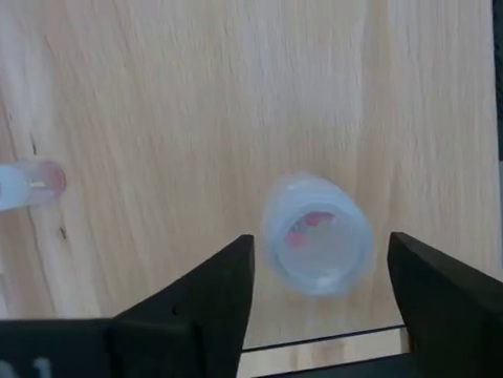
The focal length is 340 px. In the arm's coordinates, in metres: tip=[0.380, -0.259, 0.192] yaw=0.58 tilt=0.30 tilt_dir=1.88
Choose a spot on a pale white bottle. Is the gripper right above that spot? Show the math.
Pale white bottle: pixel (4, 187)
Going straight down, the gripper lands at: (301, 222)
Offset right in the image ≈ -0.197 m
Offset up in the image ≈ 0.011 m
Image right, in the arm's axes = (cos(yaw), sin(yaw)) = (cos(0.58), sin(0.58)) = (0.836, 0.548)
Image up, in the arm's axes = (-sin(yaw), cos(yaw)) = (-0.548, 0.836)
Move = offset right × image right + offset up × image up = -0.197 × (0.836, 0.548) + 0.011 × (-0.548, 0.836) = (-0.171, -0.099) m
New position = tip + move = (0.380, -0.259) + (-0.171, -0.099) = (0.209, -0.358) m
Length of the move = √((-0.171)² + (-0.099)²) = 0.198 m
Lined up (within 0.02 m)? 0.198 ≥ 0.02, so no
